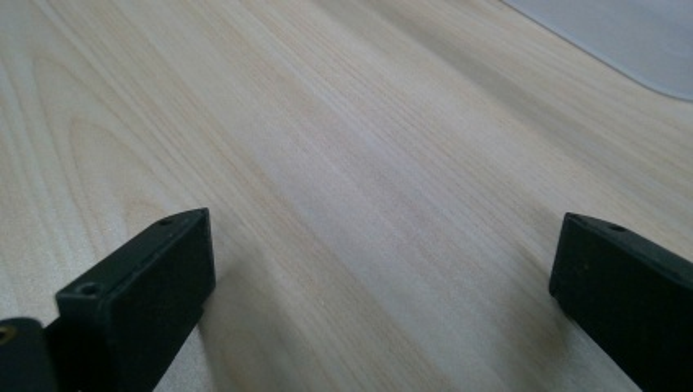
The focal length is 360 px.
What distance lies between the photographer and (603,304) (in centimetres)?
7.1

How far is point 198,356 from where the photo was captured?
0.090 m

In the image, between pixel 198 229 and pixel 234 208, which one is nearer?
pixel 198 229

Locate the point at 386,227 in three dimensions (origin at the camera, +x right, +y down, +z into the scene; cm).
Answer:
(1.2, 0.9, 10.6)

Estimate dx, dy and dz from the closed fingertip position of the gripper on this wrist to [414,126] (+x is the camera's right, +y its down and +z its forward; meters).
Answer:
(0.015, -0.033, 0.010)

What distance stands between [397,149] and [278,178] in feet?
0.132

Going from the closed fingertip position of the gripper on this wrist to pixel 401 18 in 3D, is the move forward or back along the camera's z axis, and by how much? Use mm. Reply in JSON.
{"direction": "forward", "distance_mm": 35}

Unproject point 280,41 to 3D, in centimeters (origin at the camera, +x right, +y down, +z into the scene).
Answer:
(-2.6, -6.2, 14.1)

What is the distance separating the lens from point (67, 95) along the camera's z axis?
12.9 centimetres

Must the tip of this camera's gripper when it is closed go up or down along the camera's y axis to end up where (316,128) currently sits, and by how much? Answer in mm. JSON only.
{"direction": "up", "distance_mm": 32}

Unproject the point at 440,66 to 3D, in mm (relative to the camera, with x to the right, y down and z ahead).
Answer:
(37, -50, 135)

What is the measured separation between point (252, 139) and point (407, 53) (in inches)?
2.73

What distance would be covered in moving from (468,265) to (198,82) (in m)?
0.113

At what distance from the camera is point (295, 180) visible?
11.3 cm

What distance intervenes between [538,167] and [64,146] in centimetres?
15.8

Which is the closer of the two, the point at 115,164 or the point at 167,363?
the point at 167,363

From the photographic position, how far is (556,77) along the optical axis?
133mm

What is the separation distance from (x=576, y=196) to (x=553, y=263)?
29mm

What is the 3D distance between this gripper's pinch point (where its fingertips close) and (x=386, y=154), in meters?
0.023

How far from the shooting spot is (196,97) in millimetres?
128

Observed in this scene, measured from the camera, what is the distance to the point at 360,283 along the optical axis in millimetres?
98

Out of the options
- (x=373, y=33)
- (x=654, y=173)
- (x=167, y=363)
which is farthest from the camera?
(x=373, y=33)

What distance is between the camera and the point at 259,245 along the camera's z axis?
10.3 centimetres

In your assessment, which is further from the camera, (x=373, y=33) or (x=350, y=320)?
(x=373, y=33)

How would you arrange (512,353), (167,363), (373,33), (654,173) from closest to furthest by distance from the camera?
1. (167,363)
2. (512,353)
3. (654,173)
4. (373,33)

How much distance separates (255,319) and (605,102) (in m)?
0.139

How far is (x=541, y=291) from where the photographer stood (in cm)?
9.7
